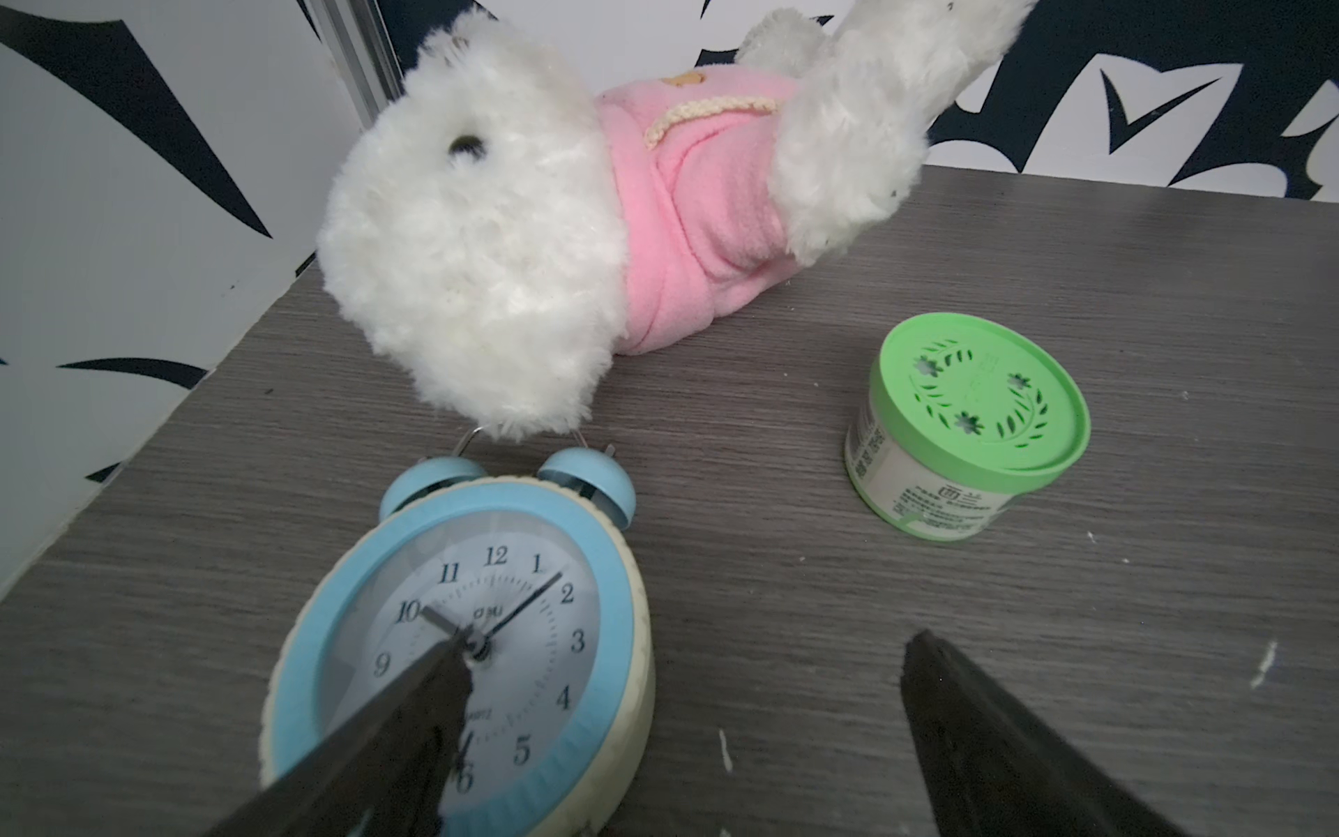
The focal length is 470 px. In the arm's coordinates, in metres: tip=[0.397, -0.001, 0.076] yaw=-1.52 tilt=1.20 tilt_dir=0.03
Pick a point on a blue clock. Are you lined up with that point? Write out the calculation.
Blue clock: pixel (509, 553)
Where the gripper would land, going straight down: (671, 729)
Offset right in the image ≈ -0.044 m
Offset up in the image ≈ 0.028 m
Image right, in the arm's axes = (cos(yaw), sin(yaw)) = (cos(-1.52), sin(-1.52)) = (0.051, -0.999)
Image up, in the arm's axes = (-sin(yaw), cos(yaw)) = (0.999, 0.051)
Move = offset right · image right + offset up · image up = -0.044 · (0.051, -0.999) + 0.028 · (0.999, 0.051) = (0.026, 0.045) m
New position = tip + move = (0.397, -0.001) + (0.026, 0.045) = (0.423, 0.044) m
Length of the move = √(0.026² + 0.045²) = 0.052 m
Lined up (within 0.02 m)? 0.052 ≥ 0.02, so no
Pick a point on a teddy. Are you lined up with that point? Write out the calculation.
Teddy: pixel (546, 231)
Where the gripper would land, going straight down: (671, 729)
Offset right in the image ≈ -0.042 m
Offset up in the image ≈ 0.105 m
Image right, in the arm's axes = (cos(yaw), sin(yaw)) = (cos(-1.52), sin(-1.52)) = (0.051, -0.999)
Image up, in the arm's axes = (-sin(yaw), cos(yaw)) = (0.999, 0.051)
Move = offset right · image right + offset up · image up = -0.042 · (0.051, -0.999) + 0.105 · (0.999, 0.051) = (0.103, 0.047) m
New position = tip + move = (0.397, -0.001) + (0.103, 0.047) = (0.500, 0.046) m
Length of the move = √(0.103² + 0.047²) = 0.113 m
Lined up (within 0.02 m)? 0.113 ≥ 0.02, so no
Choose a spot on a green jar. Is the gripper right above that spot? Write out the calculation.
Green jar: pixel (973, 423)
Where the gripper would land, going straight down: (671, 729)
Offset right in the image ≈ 0.097 m
Offset up in the image ≈ 0.071 m
Image right, in the arm's axes = (cos(yaw), sin(yaw)) = (cos(-1.52), sin(-1.52)) = (0.051, -0.999)
Image up, in the arm's axes = (-sin(yaw), cos(yaw)) = (0.999, 0.051)
Move = offset right · image right + offset up · image up = 0.097 · (0.051, -0.999) + 0.071 · (0.999, 0.051) = (0.076, -0.093) m
New position = tip + move = (0.397, -0.001) + (0.076, -0.093) = (0.473, -0.094) m
Length of the move = √(0.076² + (-0.093)²) = 0.120 m
Lined up (within 0.02 m)? 0.120 ≥ 0.02, so no
